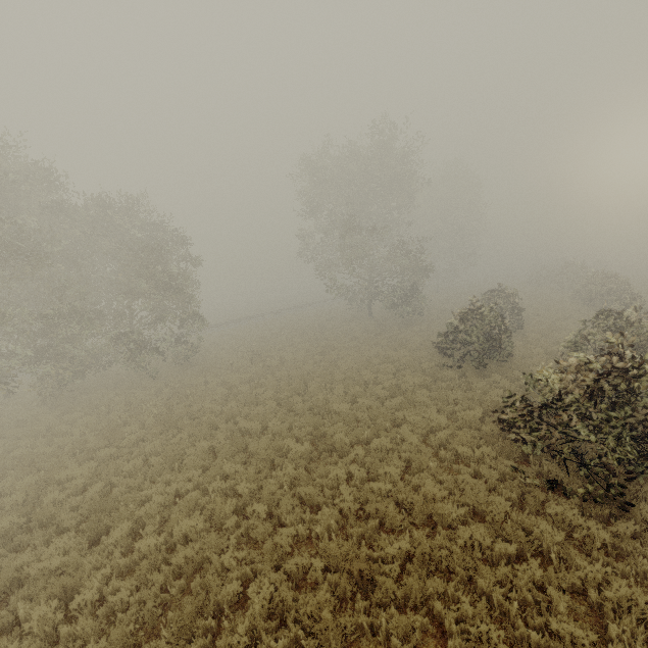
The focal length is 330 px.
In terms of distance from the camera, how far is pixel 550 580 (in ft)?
19.6

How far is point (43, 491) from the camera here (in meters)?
10.6

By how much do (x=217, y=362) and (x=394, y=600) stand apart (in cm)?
2063

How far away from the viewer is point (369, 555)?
22.6 ft

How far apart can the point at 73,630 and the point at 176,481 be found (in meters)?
4.34

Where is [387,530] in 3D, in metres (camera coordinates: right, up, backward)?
(1.49, -4.82, -7.64)

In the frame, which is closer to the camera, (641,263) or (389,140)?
(389,140)

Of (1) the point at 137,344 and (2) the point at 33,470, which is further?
(1) the point at 137,344

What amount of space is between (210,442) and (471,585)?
9.25m

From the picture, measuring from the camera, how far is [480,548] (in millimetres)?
6931

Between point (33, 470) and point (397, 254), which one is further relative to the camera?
point (397, 254)

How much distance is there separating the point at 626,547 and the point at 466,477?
10.1 feet

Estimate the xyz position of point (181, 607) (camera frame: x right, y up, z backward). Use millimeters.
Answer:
(-2822, -5614, -6466)

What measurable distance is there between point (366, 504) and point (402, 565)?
5.83ft

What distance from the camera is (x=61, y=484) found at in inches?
427

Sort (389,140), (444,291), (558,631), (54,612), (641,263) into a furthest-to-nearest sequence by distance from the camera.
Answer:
(641,263)
(444,291)
(389,140)
(54,612)
(558,631)

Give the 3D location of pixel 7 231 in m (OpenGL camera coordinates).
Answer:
(-15.47, 4.54, -15.96)

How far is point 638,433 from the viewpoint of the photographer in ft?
24.4

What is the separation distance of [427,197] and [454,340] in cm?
3457

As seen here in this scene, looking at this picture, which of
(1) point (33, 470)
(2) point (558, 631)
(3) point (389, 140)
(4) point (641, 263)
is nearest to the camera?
(2) point (558, 631)

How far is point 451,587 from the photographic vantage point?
5938 millimetres
